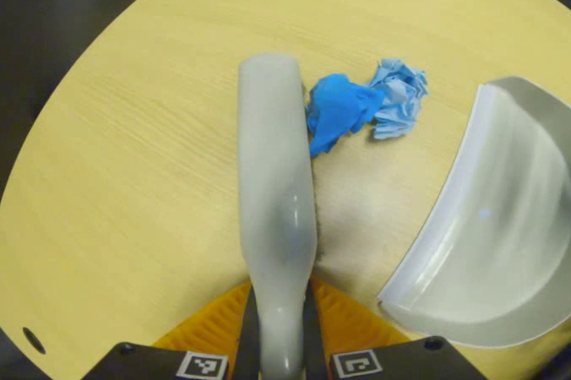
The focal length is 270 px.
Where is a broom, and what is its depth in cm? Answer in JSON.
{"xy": [277, 192], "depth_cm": 11.6}
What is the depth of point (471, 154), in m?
0.160
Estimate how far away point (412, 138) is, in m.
0.170
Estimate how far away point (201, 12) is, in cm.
20.9
